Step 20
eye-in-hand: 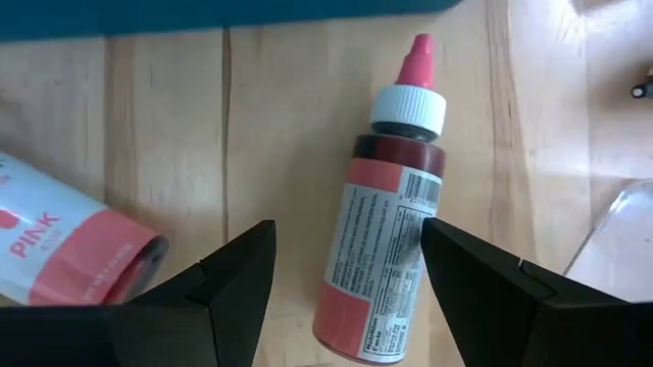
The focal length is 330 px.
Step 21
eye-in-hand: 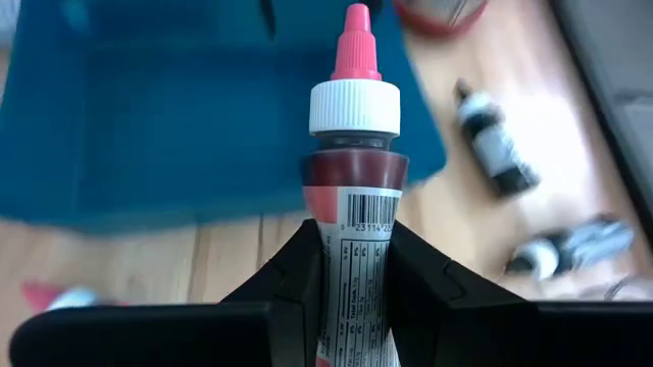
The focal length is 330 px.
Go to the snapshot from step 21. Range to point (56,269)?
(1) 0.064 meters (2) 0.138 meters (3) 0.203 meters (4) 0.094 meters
3
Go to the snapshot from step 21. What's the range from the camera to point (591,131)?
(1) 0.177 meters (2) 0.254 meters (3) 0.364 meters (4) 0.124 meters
3
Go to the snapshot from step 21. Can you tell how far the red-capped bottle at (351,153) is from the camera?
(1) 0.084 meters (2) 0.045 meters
1
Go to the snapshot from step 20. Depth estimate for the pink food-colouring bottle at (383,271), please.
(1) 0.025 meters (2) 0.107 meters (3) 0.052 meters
2
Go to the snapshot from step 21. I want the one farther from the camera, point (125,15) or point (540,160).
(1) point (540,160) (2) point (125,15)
1
